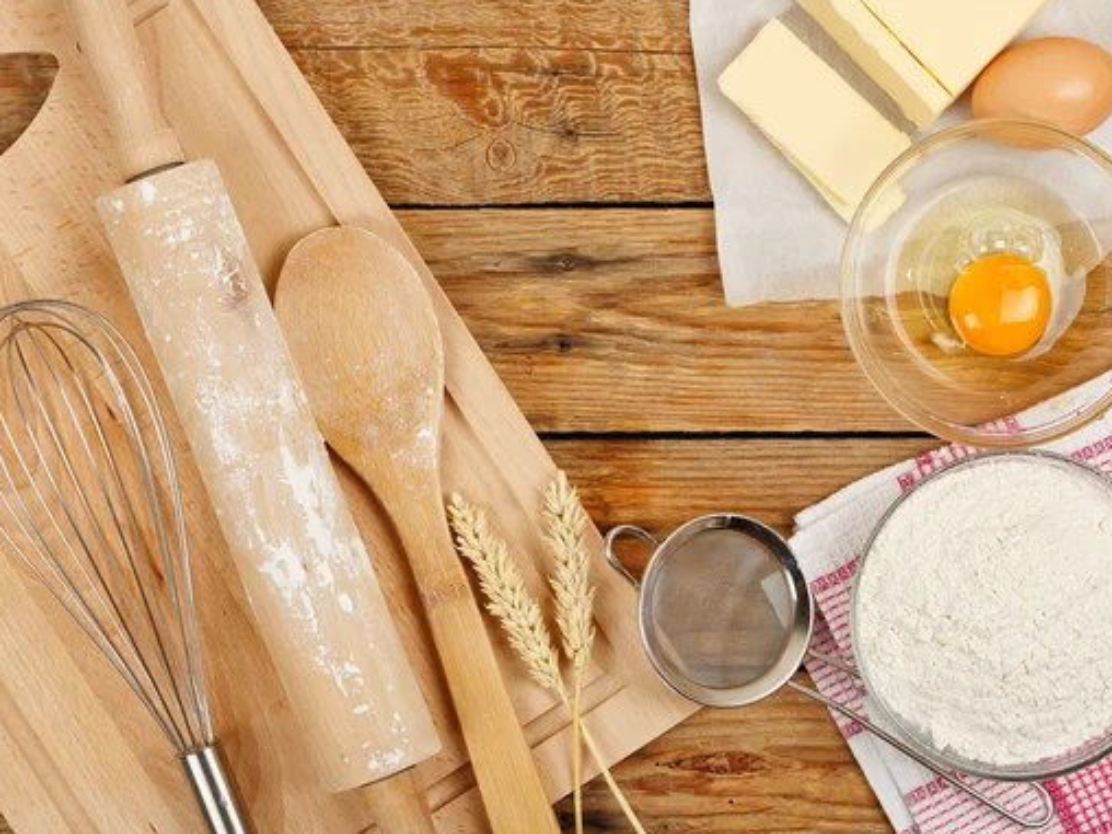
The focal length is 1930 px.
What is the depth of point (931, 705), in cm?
72.7
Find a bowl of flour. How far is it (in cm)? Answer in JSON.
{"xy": [1018, 614], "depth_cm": 72.3}
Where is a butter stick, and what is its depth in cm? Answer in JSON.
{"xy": [813, 117], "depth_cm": 74.2}
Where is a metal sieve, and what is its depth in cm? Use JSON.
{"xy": [745, 624], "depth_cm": 75.2}
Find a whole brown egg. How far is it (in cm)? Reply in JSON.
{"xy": [1051, 84], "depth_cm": 72.4}
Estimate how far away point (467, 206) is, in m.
0.761
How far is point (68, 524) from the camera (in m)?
0.734
